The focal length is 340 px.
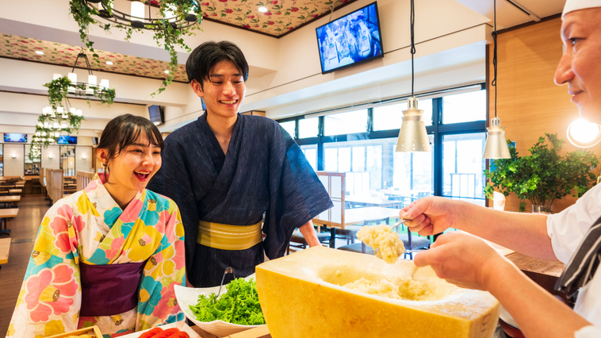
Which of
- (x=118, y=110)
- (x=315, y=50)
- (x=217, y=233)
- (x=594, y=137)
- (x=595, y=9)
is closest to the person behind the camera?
(x=595, y=9)

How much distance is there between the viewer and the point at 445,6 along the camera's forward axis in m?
3.48

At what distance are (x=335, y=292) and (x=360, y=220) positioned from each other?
14.2ft

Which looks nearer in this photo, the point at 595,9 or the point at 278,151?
the point at 595,9

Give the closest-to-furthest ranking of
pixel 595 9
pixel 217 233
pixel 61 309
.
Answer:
pixel 595 9, pixel 61 309, pixel 217 233

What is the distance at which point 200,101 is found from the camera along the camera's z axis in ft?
27.3

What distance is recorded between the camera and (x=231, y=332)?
86 centimetres

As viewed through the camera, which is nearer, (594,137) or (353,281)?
(353,281)

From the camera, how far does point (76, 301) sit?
4.11 feet

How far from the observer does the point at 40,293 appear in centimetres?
118

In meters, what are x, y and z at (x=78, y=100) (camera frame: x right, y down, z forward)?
(-6.84, -2.12, 11.05)

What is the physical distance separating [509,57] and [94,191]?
142 inches

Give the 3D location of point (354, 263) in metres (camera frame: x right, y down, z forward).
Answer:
(0.13, 0.22, 0.80)

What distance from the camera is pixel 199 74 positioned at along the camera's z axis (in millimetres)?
1515

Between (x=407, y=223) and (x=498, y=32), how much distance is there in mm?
3227

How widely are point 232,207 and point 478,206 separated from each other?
974 millimetres

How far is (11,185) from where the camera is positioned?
39.1 ft

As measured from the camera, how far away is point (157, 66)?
7.59 m

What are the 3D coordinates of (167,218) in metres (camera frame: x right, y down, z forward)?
(-0.56, 0.21, 1.48)

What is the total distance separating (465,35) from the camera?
132 inches

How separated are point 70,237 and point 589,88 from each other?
5.03 ft

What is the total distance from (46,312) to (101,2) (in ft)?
8.01

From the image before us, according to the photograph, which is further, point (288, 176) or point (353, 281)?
point (288, 176)
